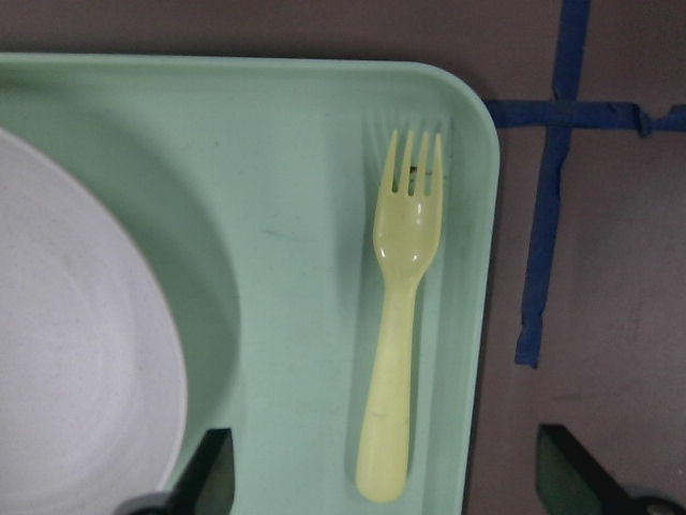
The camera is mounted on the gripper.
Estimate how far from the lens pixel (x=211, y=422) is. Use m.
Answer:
Roughly 0.217 m.
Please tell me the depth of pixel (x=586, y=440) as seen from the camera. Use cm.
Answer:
Depth: 22.4 cm.
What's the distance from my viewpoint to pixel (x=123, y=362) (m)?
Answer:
Its depth is about 0.205 m.
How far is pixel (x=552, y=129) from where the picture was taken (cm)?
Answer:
Looks like 18.9 cm.
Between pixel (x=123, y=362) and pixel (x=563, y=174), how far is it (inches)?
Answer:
The distance is about 7.6 in.
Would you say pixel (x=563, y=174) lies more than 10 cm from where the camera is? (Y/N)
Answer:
Y
